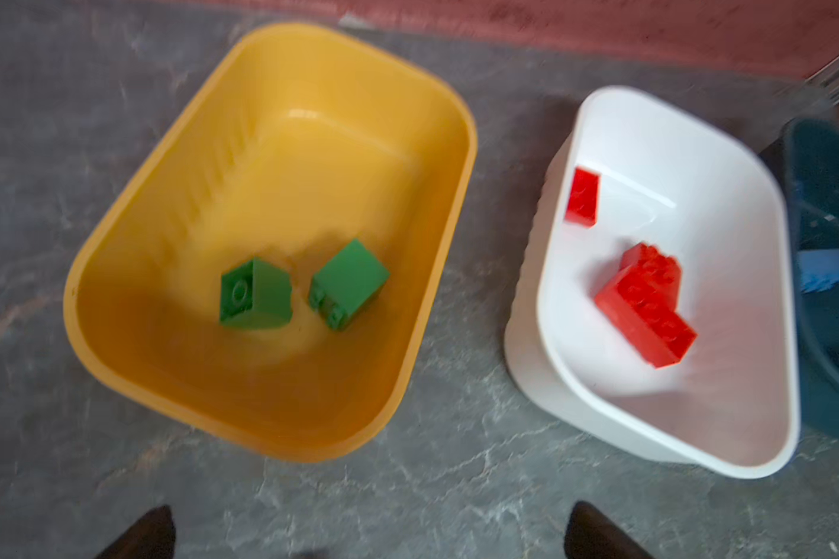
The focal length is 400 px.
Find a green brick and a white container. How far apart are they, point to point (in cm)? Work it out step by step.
Green brick: at (352, 276), depth ≈ 24.1 cm
White container: at (691, 197), depth ≈ 33.7 cm
Gap in the image plane ≈ 29.1 cm
Depth gap = 33.7 − 24.1 = 9.6 cm
Straight-line distance = √(gap in the image plane² + depth gap²) = √(29.1² + 9.6²) = 30.6 cm
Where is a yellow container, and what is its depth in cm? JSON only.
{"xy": [321, 143], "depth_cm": 31.1}
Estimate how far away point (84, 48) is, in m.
0.31
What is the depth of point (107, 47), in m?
0.32
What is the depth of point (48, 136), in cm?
27.7
